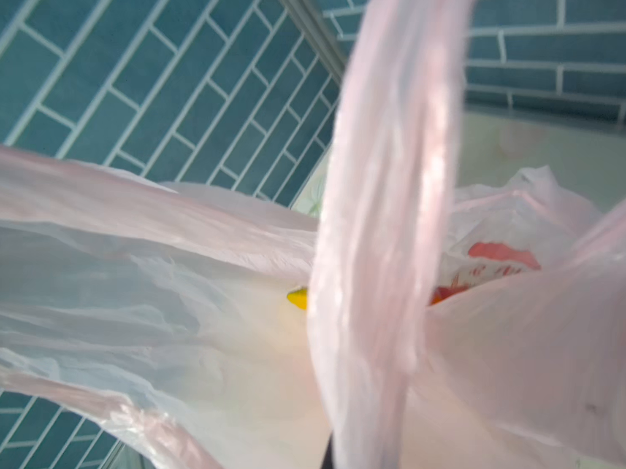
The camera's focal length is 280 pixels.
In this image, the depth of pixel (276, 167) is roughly 56.4cm.
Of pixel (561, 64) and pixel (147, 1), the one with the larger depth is pixel (147, 1).
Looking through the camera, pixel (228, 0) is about 43.5cm away.
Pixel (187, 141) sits 46.8cm from the camera.
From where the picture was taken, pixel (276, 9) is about 46.9cm away.
